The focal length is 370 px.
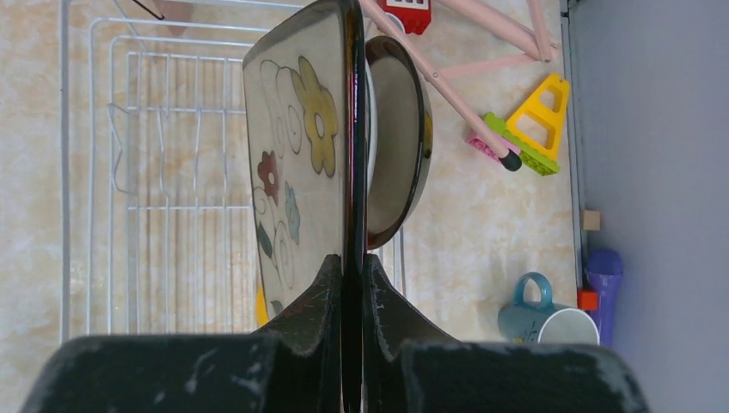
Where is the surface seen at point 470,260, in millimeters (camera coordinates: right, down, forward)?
(144, 70, 506)

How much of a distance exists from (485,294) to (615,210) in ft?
0.77

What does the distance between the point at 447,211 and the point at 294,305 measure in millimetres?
430

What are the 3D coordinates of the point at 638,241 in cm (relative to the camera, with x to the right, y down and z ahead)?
(37.6, 4.4, 50.6)

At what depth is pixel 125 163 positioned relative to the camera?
423 millimetres

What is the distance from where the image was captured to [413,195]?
30.1cm

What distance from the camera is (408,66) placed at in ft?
1.01

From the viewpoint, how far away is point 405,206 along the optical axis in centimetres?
30.4

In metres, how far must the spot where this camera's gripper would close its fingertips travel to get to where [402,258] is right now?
0.34

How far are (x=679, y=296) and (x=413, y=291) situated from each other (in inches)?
12.95

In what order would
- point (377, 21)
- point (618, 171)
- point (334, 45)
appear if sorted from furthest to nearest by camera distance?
point (618, 171) → point (377, 21) → point (334, 45)

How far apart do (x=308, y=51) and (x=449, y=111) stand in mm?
390

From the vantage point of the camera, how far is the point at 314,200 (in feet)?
0.54

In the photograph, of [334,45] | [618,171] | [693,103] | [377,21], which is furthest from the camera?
[618,171]

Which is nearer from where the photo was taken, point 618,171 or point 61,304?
point 61,304

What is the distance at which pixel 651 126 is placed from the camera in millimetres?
476

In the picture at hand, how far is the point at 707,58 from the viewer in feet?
1.34

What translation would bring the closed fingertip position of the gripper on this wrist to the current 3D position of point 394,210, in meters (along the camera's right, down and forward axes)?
(0.029, -0.019, 0.167)

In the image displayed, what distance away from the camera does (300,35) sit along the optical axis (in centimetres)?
15.6

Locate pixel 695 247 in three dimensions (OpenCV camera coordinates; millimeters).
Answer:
(392, 45, 436)

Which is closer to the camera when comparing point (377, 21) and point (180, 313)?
point (377, 21)

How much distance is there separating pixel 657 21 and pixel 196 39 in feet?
1.87

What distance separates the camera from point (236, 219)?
44.6 centimetres

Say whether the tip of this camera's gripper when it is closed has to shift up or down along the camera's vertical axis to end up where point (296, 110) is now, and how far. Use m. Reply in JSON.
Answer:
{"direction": "up", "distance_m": 0.066}

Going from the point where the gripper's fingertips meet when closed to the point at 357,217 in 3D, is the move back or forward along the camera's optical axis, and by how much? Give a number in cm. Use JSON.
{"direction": "back", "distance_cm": 2.8}

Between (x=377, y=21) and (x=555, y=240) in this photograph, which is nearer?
(x=377, y=21)

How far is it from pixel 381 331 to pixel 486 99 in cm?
50.8
